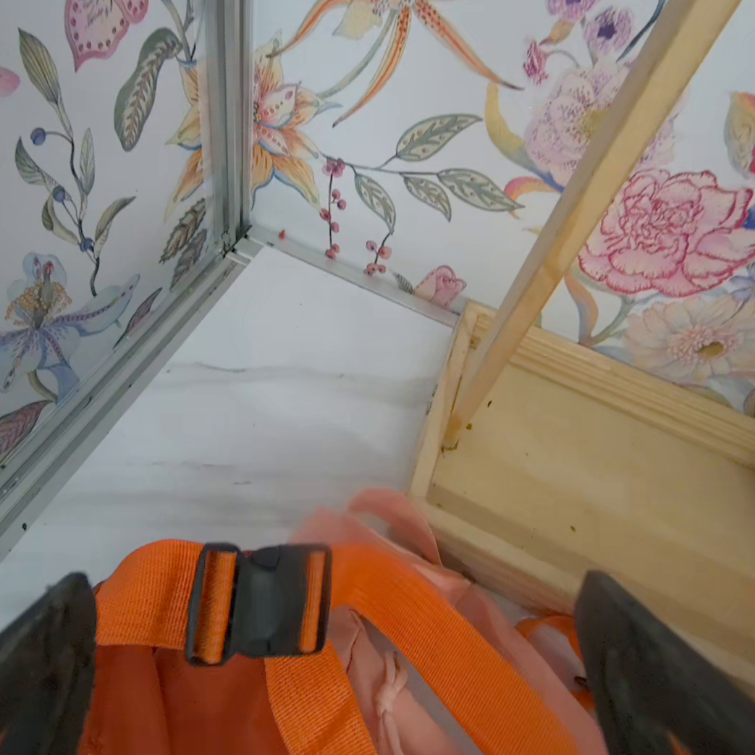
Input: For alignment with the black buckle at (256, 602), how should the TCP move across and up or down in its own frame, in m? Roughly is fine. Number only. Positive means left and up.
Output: (0.04, -0.10)
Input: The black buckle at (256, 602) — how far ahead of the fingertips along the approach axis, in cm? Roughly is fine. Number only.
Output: 7
